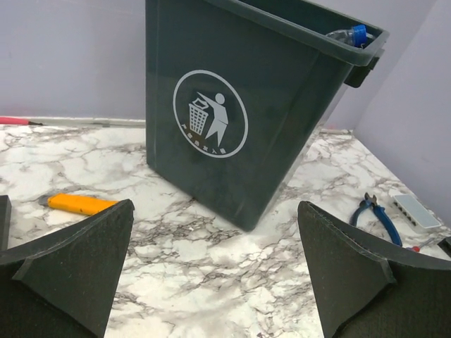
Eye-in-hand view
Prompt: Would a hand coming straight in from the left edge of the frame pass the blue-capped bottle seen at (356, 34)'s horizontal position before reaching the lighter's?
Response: No.

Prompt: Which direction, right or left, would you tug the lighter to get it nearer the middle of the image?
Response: Right.

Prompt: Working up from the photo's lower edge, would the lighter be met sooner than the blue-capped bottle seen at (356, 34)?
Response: Yes.

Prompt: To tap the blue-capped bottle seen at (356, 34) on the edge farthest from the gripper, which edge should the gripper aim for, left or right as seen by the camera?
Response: Right.

